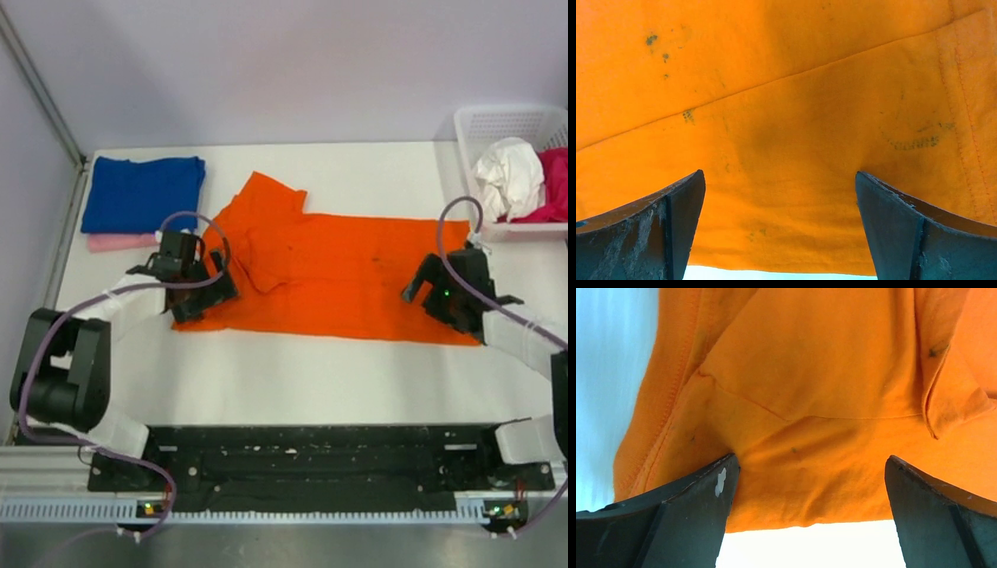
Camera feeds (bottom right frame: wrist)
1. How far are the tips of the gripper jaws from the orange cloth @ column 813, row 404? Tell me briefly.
roughly 33 millimetres
